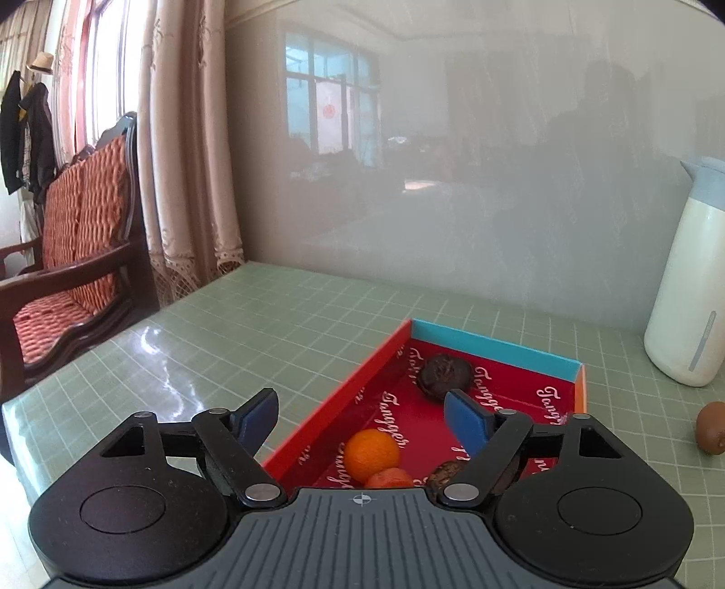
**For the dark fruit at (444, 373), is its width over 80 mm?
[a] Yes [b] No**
b

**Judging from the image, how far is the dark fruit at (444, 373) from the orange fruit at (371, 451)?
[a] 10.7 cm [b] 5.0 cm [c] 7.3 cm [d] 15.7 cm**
a

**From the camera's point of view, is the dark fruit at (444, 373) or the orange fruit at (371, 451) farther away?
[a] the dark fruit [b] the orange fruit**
a

